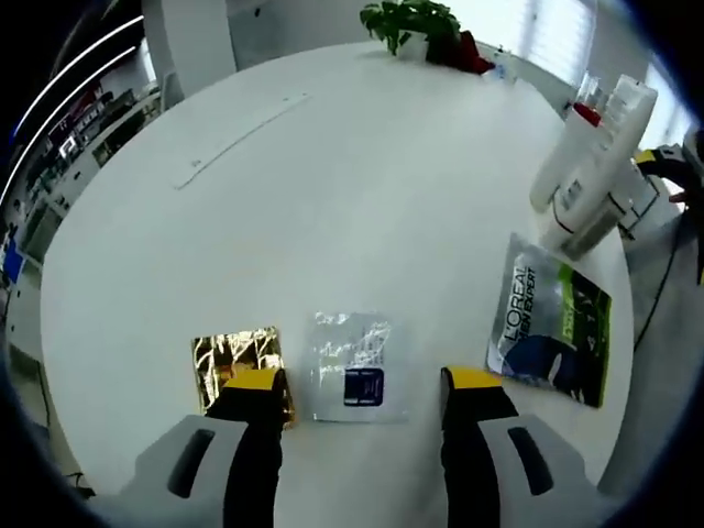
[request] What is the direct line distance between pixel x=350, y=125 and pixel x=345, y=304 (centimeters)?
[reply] My estimate is 23.0 cm.
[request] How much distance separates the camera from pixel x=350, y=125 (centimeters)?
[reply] Around 25.9 cm.
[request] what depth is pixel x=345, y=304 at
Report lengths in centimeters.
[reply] 14.3 cm from the camera.
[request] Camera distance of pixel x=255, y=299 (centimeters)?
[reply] That's 14.4 cm.
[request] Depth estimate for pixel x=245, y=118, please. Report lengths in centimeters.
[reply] Depth: 29.2 cm.
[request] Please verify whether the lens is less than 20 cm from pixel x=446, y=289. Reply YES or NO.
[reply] YES
